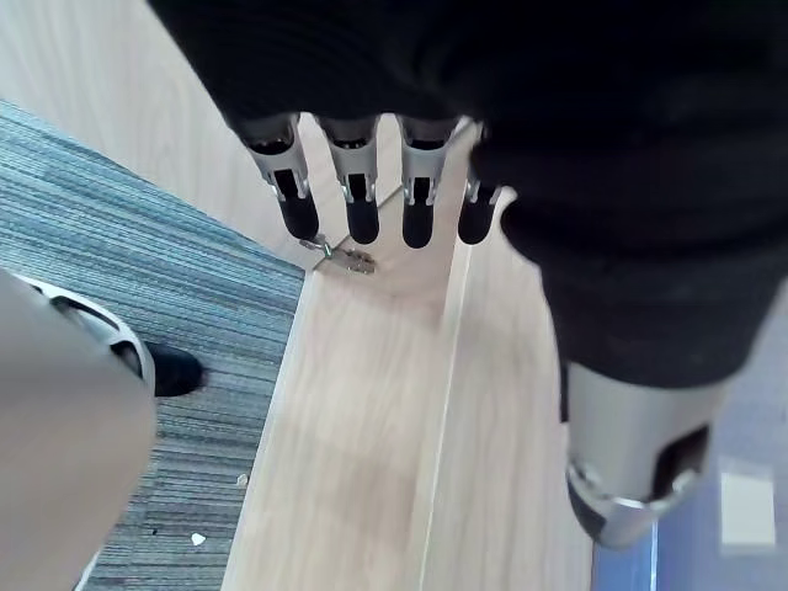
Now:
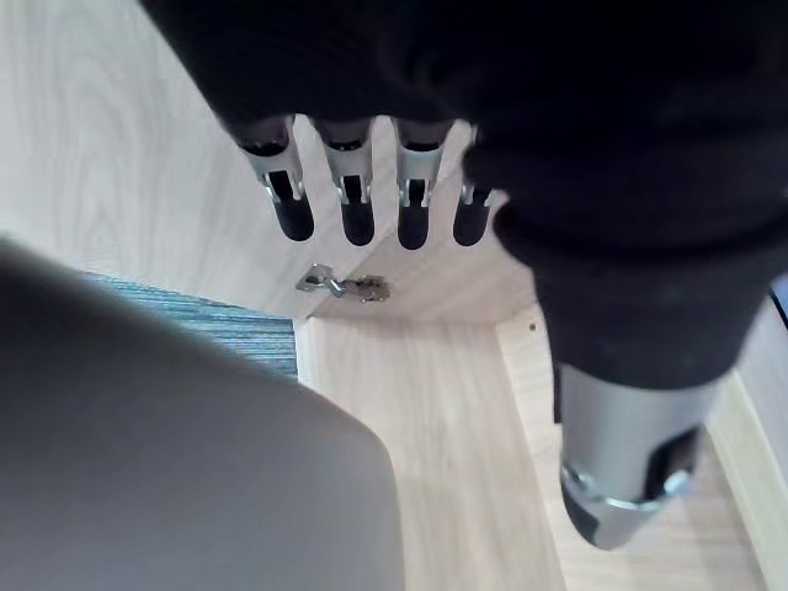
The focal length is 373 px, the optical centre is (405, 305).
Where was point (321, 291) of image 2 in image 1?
[320, 251]
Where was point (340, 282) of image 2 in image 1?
[332, 248]
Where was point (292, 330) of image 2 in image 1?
[303, 277]
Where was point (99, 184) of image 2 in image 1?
[163, 126]
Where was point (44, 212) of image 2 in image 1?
[130, 136]
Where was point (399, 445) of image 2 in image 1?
[352, 396]
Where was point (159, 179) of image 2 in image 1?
[200, 132]
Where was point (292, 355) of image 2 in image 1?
[295, 297]
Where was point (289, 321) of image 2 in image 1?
[303, 270]
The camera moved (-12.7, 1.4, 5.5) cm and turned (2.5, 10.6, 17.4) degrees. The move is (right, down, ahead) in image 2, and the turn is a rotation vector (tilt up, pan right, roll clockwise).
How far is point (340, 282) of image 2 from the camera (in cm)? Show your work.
In image 1: (332, 248)
Lens distortion: small
Corrected for the turn = (332, 248) rotated by (-2.5, -10.6, -17.4) degrees = (246, 298)
Parallax in x = 246 - 340 = -94 px
Pixels from centre = 246 - 405 = -159 px
Depth = (focal length * move right - pixels from centre * move ahead) / parallax = (373 * (-12.7) - (-159) * 5.5) / (-94) = (-4737.1 - (-874.5)) / (-94) = -3862.6 / (-94) = 41.1 cm
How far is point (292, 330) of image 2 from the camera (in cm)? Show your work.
In image 1: (303, 277)
Lens distortion: small
Corrected for the turn = (303, 277) rotated by (-2.5, -10.6, -17.4) degrees = (223, 337)
Parallax in x = 223 - 292 = -69 px
Pixels from centre = 223 - 405 = -182 px
Depth = (focal length * move right - pixels from centre * move ahead) / parallax = (373 * (-12.7) - (-182) * 5.5) / (-69) = (-4737.1 - (-1001)) / (-69) = -3736.1 / (-69) = 54.1 cm
